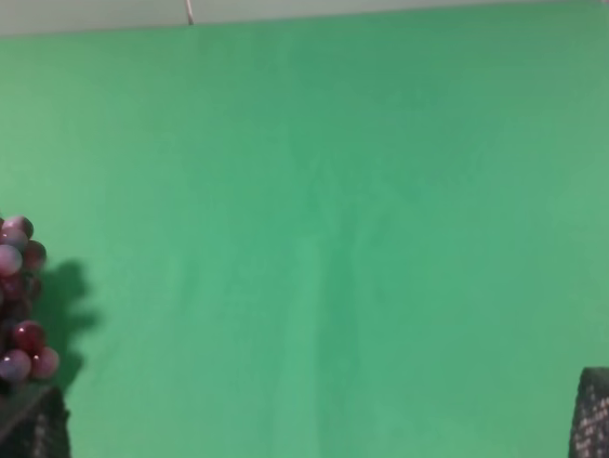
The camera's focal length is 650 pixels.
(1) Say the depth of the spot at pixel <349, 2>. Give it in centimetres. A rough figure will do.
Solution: 62 cm
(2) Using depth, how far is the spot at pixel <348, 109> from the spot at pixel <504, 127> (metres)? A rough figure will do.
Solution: 0.12 m
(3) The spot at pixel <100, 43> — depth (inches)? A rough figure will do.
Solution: 24 in
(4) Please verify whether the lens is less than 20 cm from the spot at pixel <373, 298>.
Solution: no
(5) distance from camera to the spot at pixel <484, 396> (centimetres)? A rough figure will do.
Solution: 37 cm
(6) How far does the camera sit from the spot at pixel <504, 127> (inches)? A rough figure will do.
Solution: 21 in
